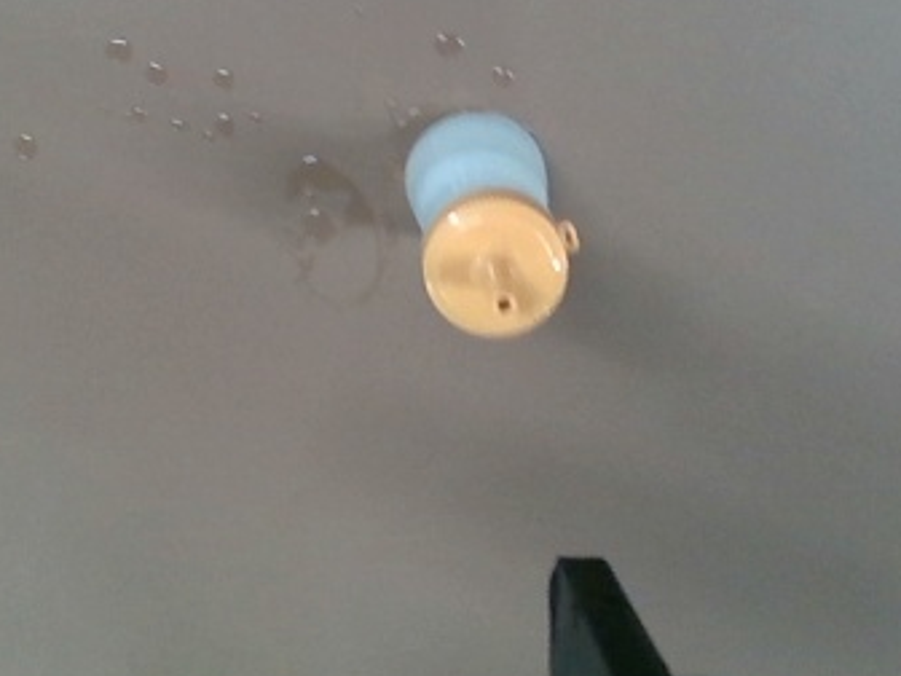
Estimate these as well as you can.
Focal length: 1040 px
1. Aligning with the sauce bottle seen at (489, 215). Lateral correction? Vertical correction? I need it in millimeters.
right by 72 mm, then up by 29 mm
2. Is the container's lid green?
No, it's yellow-orange.
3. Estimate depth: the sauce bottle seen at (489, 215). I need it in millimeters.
379 mm
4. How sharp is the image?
It is somewhat soft and grainy, but the main shapes are clear.
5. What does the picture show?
A light blue container with a yellow-orange lid stands on a grey surface near some water droplets, with a dark gripper tip at the bottom edge.
